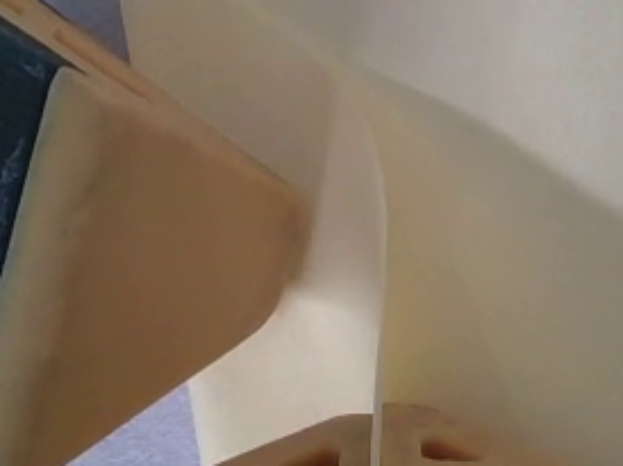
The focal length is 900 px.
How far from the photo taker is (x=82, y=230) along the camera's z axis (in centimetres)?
6.7

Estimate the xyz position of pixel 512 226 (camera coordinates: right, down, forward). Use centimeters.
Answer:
(2.0, -0.1, 8.8)

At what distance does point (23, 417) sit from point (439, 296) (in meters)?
0.04

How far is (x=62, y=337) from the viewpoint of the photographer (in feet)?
0.23

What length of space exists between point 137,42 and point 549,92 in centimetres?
5.5

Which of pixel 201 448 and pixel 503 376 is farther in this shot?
pixel 201 448

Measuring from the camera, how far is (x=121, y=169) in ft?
0.22

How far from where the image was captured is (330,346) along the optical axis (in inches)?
4.01

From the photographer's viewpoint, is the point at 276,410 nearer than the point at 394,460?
No

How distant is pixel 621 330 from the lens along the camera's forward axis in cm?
8.3

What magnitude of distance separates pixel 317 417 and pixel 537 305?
0.03 metres

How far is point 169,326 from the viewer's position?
0.08 meters

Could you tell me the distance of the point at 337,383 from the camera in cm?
10.2

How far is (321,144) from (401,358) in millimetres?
25

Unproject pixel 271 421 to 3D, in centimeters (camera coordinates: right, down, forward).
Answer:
(-0.4, 2.2, 10.8)

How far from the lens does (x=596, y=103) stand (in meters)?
0.08

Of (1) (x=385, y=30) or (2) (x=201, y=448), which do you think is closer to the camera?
(1) (x=385, y=30)

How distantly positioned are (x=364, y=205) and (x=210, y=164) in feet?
0.08

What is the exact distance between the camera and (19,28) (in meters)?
0.07

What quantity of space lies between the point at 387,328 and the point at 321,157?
0.02 meters

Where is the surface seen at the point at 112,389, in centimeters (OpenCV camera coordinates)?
(-1.6, 1.3, 7.8)
